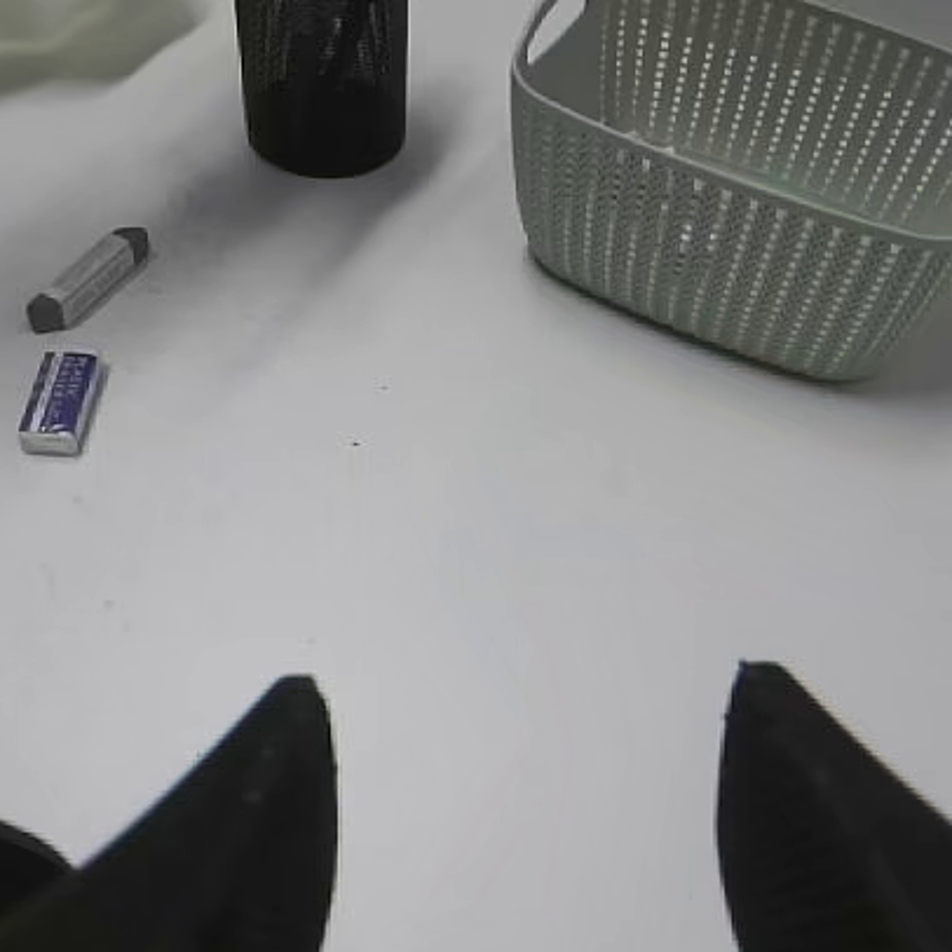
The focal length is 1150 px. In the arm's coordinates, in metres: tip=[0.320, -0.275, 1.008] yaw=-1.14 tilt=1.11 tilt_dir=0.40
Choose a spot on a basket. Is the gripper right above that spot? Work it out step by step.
Basket: pixel (765, 191)
Spot straight below the gripper: below the picture
Gap right in the picture ≈ 0.100 m
Gap up in the picture ≈ 0.306 m
Picture right, in the arm's axes = (cos(yaw), sin(yaw)) = (cos(-1.14), sin(-1.14)) = (0.418, -0.909)
Picture up, in the arm's axes = (-sin(yaw), cos(yaw)) = (0.909, 0.418)
Move = gap right × picture right + gap up × picture up = 0.100 × (0.418, -0.909) + 0.306 × (0.909, 0.418) = (0.320, 0.037) m
Goal = tip + move = (0.320, -0.275) + (0.320, 0.037) = (0.640, -0.238) m
Length of the move = √(0.320² + 0.037²) = 0.322 m
Lined up (within 0.02 m)? 0.322 ≥ 0.02, so no
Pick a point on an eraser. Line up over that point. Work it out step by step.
Eraser: pixel (64, 399)
Spot straight below the gripper: below the picture
Gap right in the picture ≈ -0.158 m
Gap up in the picture ≈ 0.257 m
Picture right, in the arm's axes = (cos(yaw), sin(yaw)) = (cos(-1.14), sin(-1.14)) = (0.418, -0.909)
Picture up, in the arm's axes = (-sin(yaw), cos(yaw)) = (0.909, 0.418)
Move = gap right × picture right + gap up × picture up = -0.158 × (0.418, -0.909) + 0.257 × (0.909, 0.418) = (0.168, 0.251) m
Goal = tip + move = (0.320, -0.275) + (0.168, 0.251) = (0.488, -0.024) m
Length of the move = √(0.168² + 0.251²) = 0.302 m
Lined up already (within 0.02 m)? 0.302 ≥ 0.02, so no
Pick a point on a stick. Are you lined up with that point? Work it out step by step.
Stick: pixel (87, 280)
Spot straight below the gripper: below the picture
Gap right in the picture ≈ -0.163 m
Gap up in the picture ≈ 0.323 m
Picture right, in the arm's axes = (cos(yaw), sin(yaw)) = (cos(-1.14), sin(-1.14)) = (0.418, -0.909)
Picture up, in the arm's axes = (-sin(yaw), cos(yaw)) = (0.909, 0.418)
Move = gap right × picture right + gap up × picture up = -0.163 × (0.418, -0.909) + 0.323 × (0.909, 0.418) = (0.225, 0.283) m
Goal = tip + move = (0.320, -0.275) + (0.225, 0.283) = (0.545, 0.008) m
Length of the move = √(0.225² + 0.283²) = 0.362 m
Lined up (within 0.02 m)? 0.362 ≥ 0.02, so no
